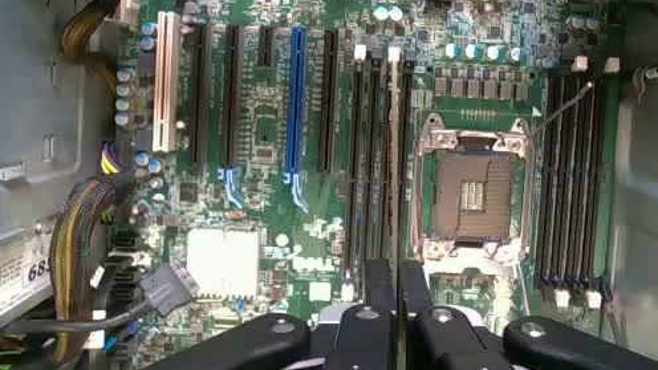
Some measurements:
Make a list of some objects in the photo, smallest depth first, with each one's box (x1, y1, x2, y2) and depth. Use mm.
- black yellow cable bundle: [49, 178, 118, 363], 253 mm
- black cable connector: [5, 260, 199, 334], 265 mm

